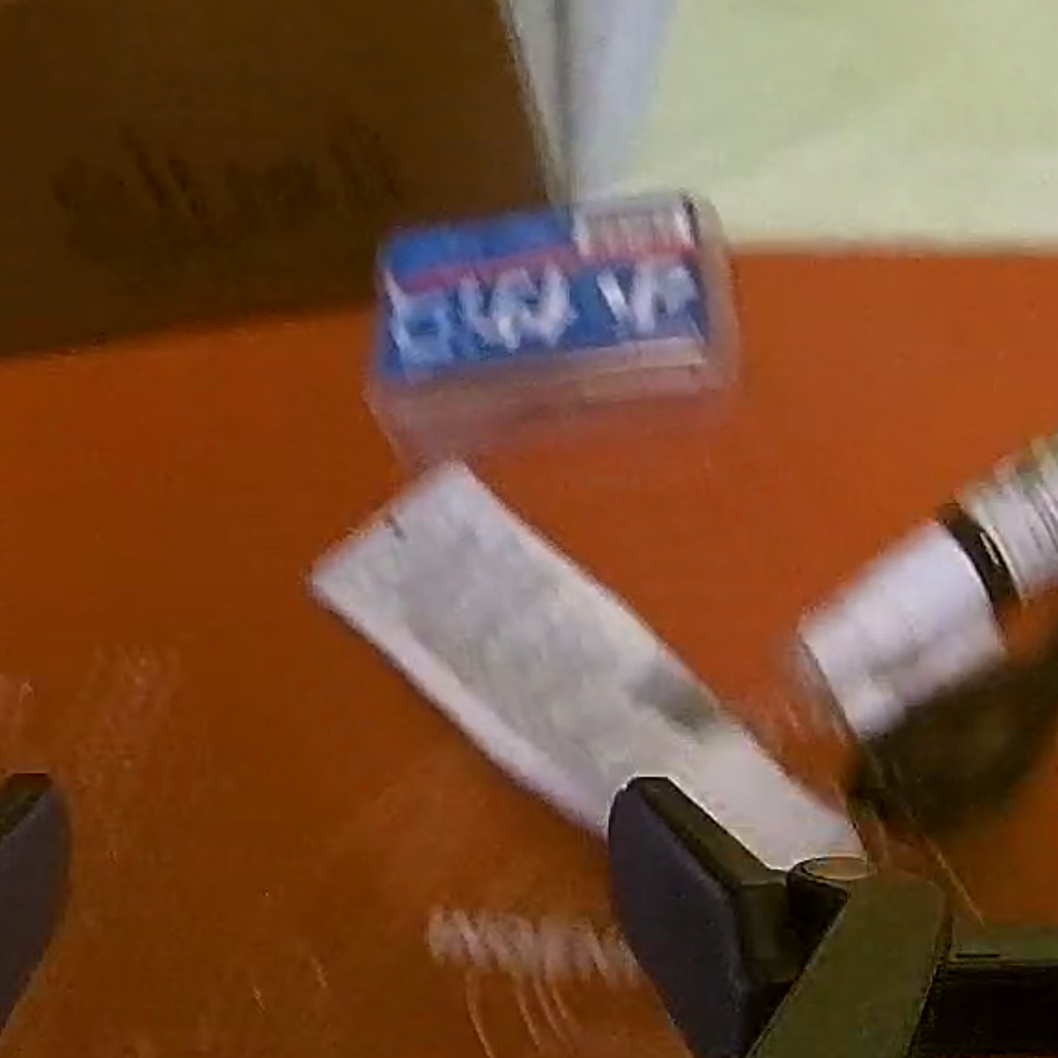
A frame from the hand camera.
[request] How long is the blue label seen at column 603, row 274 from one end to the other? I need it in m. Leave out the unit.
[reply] 0.077
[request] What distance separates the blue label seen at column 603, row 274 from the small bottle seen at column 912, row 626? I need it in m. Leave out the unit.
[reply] 0.108
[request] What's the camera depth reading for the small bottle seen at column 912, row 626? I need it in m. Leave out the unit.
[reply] 0.248
